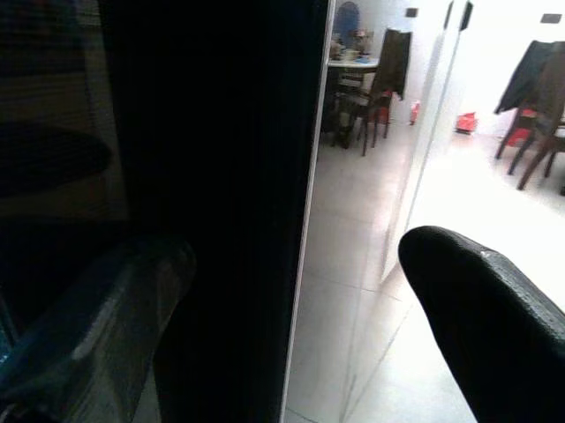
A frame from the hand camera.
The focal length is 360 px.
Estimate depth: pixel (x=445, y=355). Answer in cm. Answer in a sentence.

In this image, the depth of pixel (x=445, y=355) is roughly 8.6 centimetres.

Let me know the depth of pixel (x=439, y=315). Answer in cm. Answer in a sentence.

From the lens, pixel (x=439, y=315) is about 8.7 centimetres away.

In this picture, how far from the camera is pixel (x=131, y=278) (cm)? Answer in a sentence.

Pixel (x=131, y=278) is at a depth of 7.0 centimetres.

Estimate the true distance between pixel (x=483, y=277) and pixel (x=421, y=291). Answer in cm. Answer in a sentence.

The 3D distance between pixel (x=483, y=277) and pixel (x=421, y=291) comes to 2.4 centimetres.

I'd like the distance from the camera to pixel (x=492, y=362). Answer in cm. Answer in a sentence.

Looking through the camera, pixel (x=492, y=362) is about 6.8 centimetres away.

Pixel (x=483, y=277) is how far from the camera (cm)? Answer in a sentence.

In camera coordinates, pixel (x=483, y=277) has a depth of 7.4 centimetres.

